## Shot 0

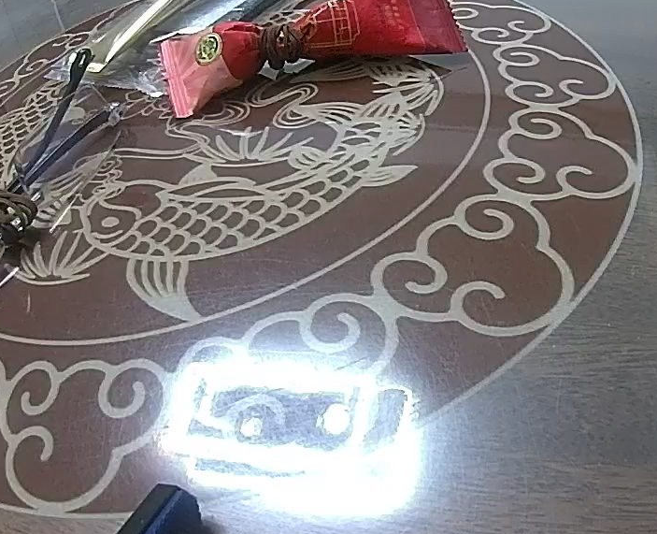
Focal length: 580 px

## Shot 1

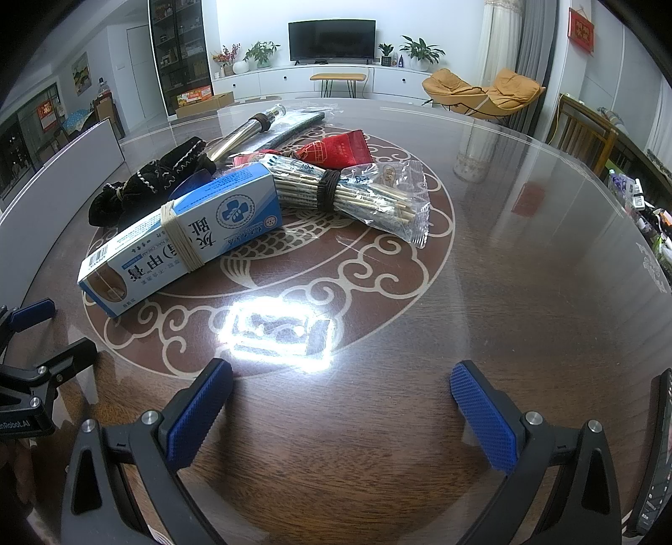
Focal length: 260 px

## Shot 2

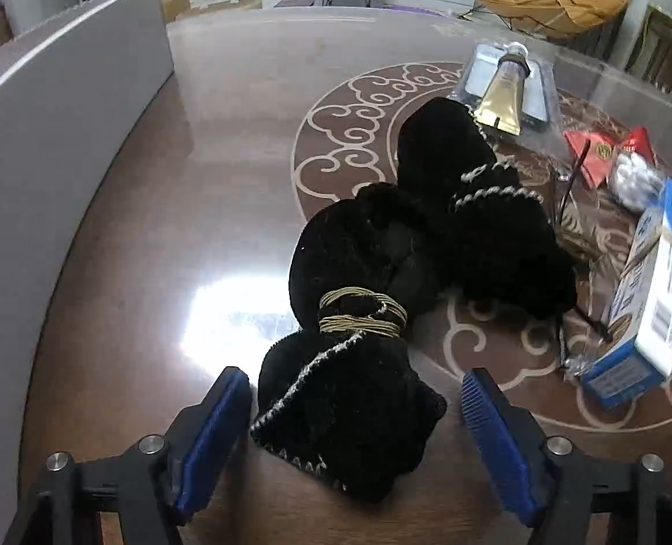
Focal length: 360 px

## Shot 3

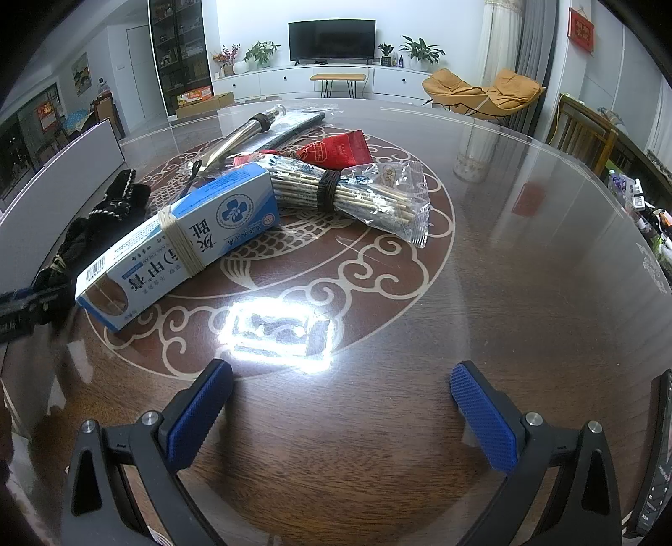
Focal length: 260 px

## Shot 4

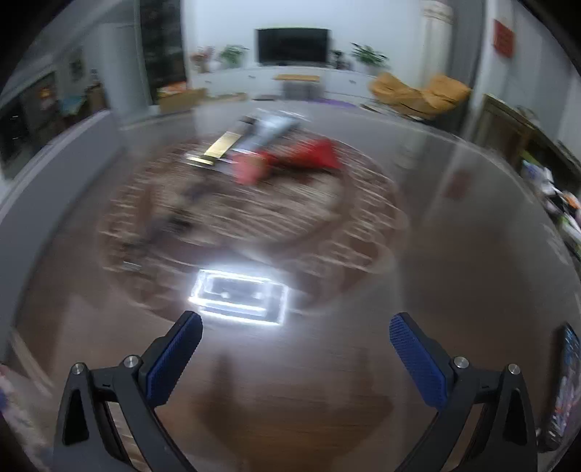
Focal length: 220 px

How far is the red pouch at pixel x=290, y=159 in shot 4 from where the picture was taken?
about 23.6 cm
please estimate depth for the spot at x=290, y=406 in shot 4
about 10.2 cm
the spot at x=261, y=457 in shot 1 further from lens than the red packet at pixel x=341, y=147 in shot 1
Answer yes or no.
no
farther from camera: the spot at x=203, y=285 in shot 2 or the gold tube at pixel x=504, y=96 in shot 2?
the gold tube at pixel x=504, y=96 in shot 2
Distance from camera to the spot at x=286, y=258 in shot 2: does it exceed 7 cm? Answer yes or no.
yes
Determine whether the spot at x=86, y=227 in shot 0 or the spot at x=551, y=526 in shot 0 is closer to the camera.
the spot at x=551, y=526 in shot 0
